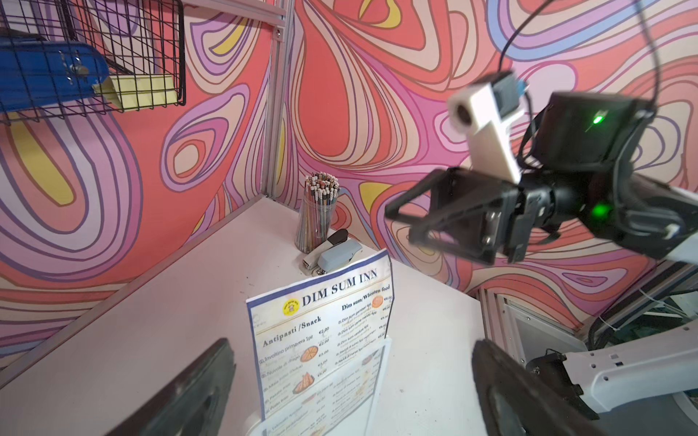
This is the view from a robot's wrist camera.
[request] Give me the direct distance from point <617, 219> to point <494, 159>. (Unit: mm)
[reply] 123
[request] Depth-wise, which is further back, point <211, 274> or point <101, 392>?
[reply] point <211, 274>
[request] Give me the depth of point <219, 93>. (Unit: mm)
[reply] 514
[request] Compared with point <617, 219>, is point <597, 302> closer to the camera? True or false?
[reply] false
